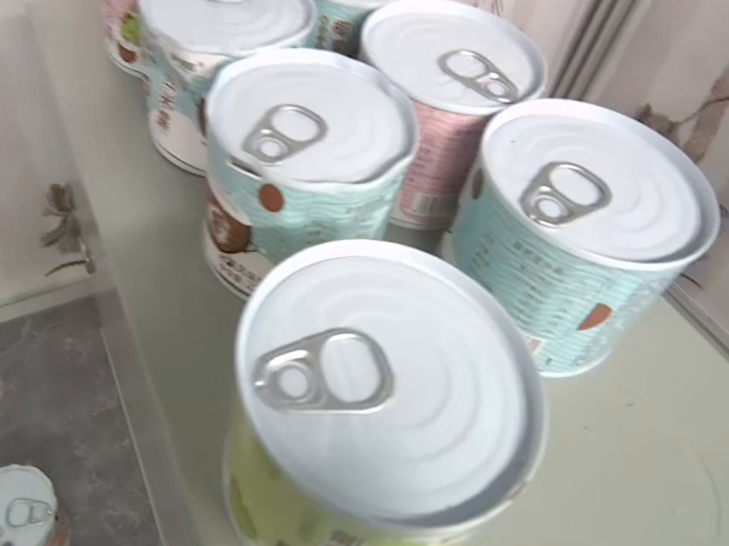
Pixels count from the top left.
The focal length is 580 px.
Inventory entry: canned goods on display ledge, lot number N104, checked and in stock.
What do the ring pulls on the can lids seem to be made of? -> Shiny metal
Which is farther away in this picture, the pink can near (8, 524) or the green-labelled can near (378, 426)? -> pink can
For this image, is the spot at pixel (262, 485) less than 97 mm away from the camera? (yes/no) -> no
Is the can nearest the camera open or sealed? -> It is sealed, with its lid still in place.
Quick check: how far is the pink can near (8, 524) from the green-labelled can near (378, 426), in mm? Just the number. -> 406
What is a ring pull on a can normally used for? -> It is pulled to open the can's lid.
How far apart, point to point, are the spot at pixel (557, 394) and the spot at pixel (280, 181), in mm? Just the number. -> 126
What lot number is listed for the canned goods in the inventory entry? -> N104
